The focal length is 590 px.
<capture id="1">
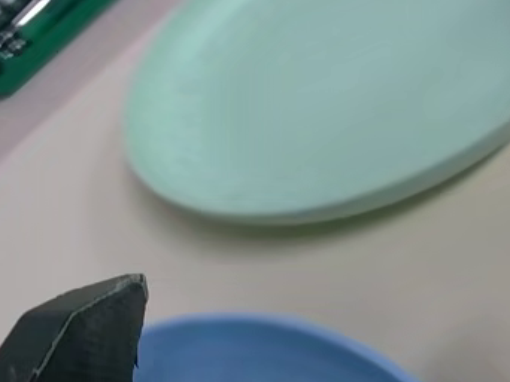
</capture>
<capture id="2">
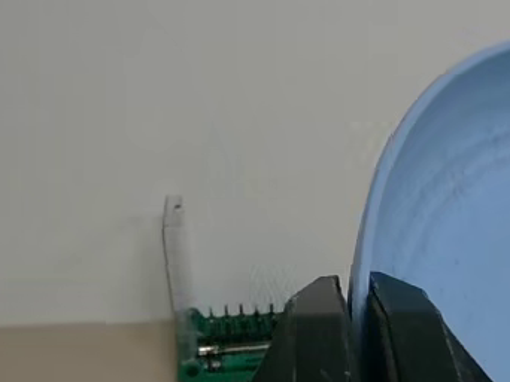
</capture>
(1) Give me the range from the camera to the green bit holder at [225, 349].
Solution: The green bit holder at [225, 349] sits about 56.7 cm away.
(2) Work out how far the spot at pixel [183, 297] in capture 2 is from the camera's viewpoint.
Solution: Looks like 66.7 cm.
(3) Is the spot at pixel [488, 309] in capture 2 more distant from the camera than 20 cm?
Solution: no
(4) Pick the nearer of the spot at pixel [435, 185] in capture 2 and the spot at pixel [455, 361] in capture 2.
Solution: The spot at pixel [455, 361] in capture 2 is closer to the camera.
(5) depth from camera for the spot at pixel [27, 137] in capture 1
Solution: It's roughly 37.7 cm from the lens.
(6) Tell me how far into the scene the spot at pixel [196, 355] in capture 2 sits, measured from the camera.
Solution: 56.4 cm, roughly.
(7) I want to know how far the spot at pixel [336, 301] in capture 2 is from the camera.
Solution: Approximately 8.1 cm.
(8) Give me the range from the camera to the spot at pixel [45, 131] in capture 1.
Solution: Close to 37.0 cm.
